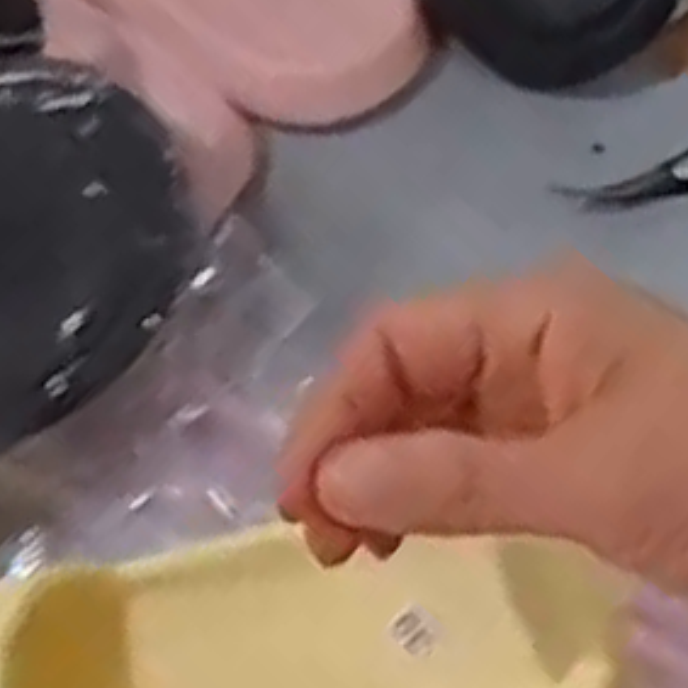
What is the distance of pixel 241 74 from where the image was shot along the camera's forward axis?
1.766 feet

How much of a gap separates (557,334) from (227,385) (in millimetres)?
185

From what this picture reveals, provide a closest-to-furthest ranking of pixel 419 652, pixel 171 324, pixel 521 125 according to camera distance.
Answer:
pixel 419 652
pixel 171 324
pixel 521 125

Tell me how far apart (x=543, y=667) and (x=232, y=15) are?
0.271 meters

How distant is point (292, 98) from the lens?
0.532 meters

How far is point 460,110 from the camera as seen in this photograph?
21.49 inches

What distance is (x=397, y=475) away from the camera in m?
0.290

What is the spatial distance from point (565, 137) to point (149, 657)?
23.4 centimetres

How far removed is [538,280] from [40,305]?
0.641 ft

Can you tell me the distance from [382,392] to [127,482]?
0.535 feet

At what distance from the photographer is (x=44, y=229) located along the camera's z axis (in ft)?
1.490

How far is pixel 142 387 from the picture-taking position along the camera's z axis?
0.453 metres

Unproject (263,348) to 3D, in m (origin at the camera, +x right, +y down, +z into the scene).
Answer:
(-0.024, 0.001, 0.469)

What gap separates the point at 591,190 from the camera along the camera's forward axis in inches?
20.23

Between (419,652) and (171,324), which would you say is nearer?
(419,652)

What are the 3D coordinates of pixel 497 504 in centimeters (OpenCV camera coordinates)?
(2.8, 2.9, 28.5)

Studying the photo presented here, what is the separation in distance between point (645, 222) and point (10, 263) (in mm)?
201

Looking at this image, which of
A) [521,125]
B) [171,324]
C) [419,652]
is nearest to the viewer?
[419,652]

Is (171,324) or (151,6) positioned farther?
(151,6)

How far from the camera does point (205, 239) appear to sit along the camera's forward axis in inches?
18.58

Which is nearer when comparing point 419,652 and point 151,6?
point 419,652

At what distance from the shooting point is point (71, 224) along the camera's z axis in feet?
1.501

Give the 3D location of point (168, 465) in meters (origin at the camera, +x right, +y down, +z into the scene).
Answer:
(-0.049, 0.034, 0.449)
